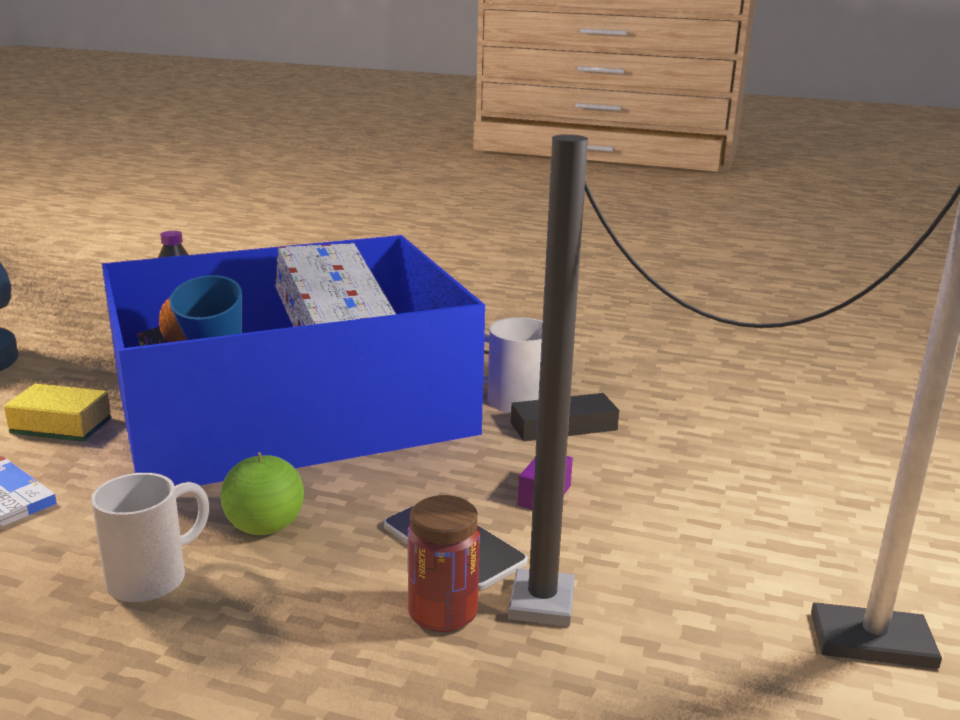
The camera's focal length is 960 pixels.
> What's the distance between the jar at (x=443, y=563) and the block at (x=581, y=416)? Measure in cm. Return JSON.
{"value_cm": 41.1}
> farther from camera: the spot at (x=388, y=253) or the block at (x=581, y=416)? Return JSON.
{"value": "spot at (x=388, y=253)"}
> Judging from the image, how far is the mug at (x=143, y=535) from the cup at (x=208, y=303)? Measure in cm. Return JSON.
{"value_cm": 34.8}
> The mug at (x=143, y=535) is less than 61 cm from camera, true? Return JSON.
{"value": false}
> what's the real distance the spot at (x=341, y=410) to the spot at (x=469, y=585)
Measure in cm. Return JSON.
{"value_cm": 33.0}
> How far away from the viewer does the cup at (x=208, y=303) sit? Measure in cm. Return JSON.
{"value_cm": 111.2}
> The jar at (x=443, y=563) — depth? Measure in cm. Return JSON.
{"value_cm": 80.3}
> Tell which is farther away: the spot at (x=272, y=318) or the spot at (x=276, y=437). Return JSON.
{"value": "spot at (x=272, y=318)"}
